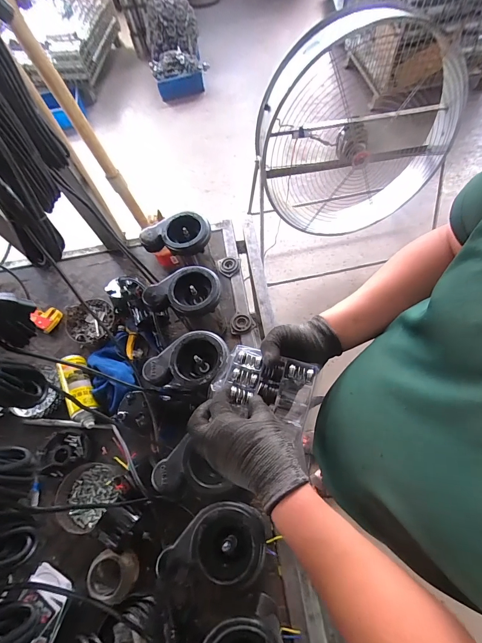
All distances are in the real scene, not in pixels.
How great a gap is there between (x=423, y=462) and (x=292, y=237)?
1.882m

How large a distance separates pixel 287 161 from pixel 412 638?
1536 mm

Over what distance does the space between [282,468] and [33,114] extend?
2.384ft

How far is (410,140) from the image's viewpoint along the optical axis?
1.367 metres

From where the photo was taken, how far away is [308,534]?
286 mm

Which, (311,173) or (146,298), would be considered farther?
(311,173)

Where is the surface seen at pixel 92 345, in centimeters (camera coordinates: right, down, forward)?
(-40.1, 7.4, 85.8)

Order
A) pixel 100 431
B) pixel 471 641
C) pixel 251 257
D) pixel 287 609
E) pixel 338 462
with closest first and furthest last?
pixel 471 641 < pixel 338 462 < pixel 287 609 < pixel 100 431 < pixel 251 257

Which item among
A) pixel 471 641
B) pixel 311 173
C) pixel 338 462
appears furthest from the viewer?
pixel 311 173

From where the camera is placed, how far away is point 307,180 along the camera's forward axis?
1.496 meters

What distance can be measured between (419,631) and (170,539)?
0.538 m

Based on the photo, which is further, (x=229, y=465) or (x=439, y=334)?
(x=229, y=465)

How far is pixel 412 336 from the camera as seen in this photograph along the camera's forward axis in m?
0.326

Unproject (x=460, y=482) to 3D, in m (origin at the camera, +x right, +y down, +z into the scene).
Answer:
(0.182, 0.134, 0.225)

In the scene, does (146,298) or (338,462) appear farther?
(146,298)

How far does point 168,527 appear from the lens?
2.043 feet

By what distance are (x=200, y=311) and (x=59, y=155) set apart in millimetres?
409

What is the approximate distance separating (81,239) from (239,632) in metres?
1.421

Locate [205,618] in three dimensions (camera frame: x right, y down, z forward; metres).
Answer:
(-0.066, 0.573, 0.541)

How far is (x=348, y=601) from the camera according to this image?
9.82 inches

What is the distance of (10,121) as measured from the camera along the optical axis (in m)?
0.541

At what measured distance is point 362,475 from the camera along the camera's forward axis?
329 mm

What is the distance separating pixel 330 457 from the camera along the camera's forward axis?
39.8 centimetres
